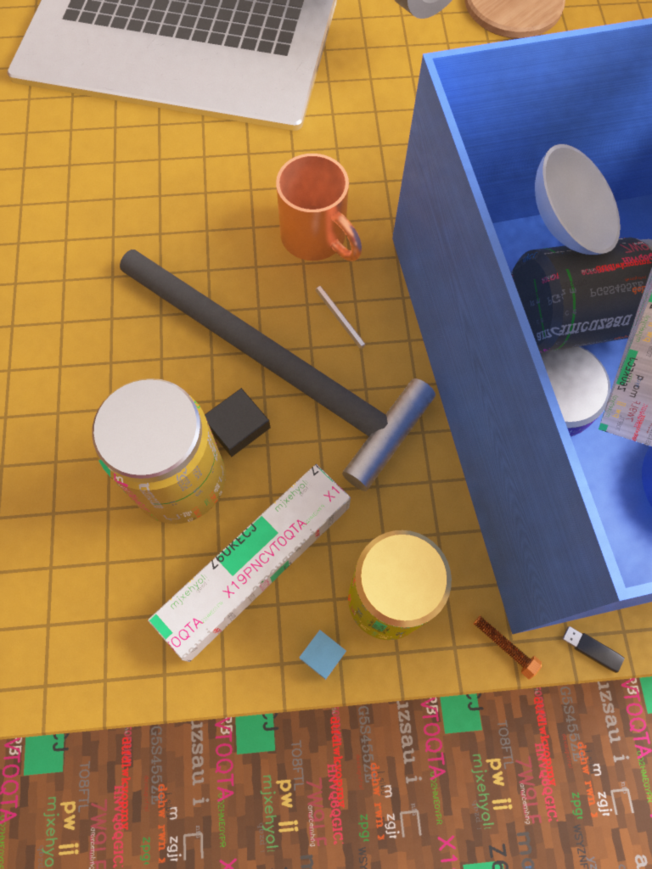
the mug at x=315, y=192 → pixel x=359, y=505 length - 321 mm.
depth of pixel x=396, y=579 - 476 mm.
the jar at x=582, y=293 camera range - 565 mm.
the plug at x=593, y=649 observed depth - 571 mm.
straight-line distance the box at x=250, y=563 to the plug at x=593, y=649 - 288 mm.
